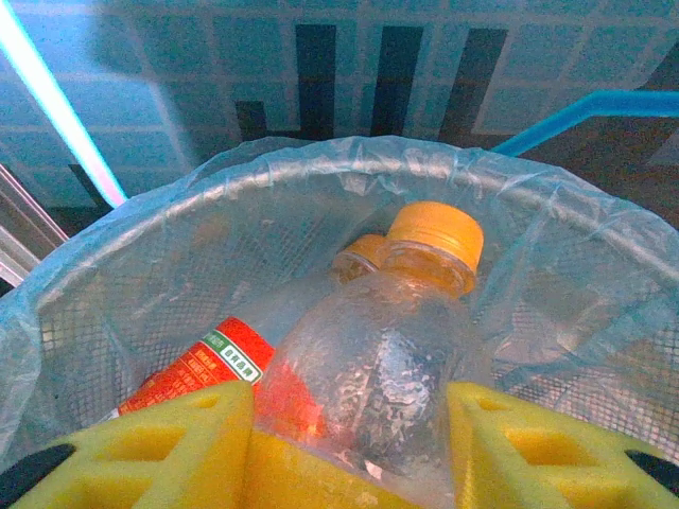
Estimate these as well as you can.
Trimming the picture strip by strip from its top, does the orange cap seen at (433, 235) survive longer than the red-labelled bottle seen at (196, 371)?
no

From the camera's view, the orange cap seen at (433, 235) is not on which side of the red-labelled bottle seen at (196, 371): right or left?
left

Reading the objects left to right like words in a sentence, does the orange cap seen at (433, 235) come before or after the red-labelled bottle seen at (196, 371)?
after

